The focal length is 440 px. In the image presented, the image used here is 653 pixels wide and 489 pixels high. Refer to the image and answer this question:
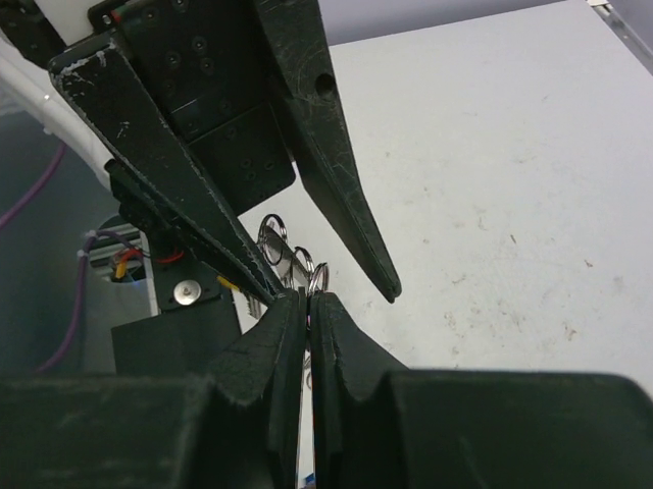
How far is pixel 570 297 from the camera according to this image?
20.44 inches

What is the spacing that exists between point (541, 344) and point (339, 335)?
465mm

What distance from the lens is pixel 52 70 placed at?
12.2cm

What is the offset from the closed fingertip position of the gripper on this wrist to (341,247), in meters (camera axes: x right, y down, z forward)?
(0.024, -0.015, 0.387)

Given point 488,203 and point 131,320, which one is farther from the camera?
point 488,203

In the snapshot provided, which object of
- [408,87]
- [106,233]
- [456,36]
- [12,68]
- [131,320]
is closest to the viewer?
[12,68]

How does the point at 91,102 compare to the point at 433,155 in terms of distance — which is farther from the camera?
the point at 433,155

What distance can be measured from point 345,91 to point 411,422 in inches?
26.10

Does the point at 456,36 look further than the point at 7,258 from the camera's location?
Yes

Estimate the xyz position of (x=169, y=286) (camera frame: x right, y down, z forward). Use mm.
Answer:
(-176, 47, 492)

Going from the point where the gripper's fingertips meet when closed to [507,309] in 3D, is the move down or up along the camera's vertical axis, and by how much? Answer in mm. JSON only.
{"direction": "down", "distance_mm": 56}

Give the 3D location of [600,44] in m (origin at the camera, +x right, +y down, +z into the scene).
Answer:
(0.448, -0.328, 0.726)

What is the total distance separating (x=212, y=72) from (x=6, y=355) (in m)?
0.462

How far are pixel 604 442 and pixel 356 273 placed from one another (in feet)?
1.603

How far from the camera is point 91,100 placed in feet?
0.415

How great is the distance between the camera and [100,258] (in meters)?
0.505

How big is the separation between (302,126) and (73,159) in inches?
21.25

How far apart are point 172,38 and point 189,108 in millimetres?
24

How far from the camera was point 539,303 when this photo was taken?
515mm

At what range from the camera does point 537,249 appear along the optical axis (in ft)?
1.793

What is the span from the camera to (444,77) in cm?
67.5

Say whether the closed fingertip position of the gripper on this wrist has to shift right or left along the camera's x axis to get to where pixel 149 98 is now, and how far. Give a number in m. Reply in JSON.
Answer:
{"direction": "left", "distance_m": 0.048}

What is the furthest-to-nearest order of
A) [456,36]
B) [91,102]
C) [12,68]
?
[456,36]
[12,68]
[91,102]

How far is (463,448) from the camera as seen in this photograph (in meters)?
0.032

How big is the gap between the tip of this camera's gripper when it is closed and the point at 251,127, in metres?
0.073

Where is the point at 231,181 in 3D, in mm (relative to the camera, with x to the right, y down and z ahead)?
(-40, -27, 187)

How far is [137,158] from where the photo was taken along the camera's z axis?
13.8 centimetres
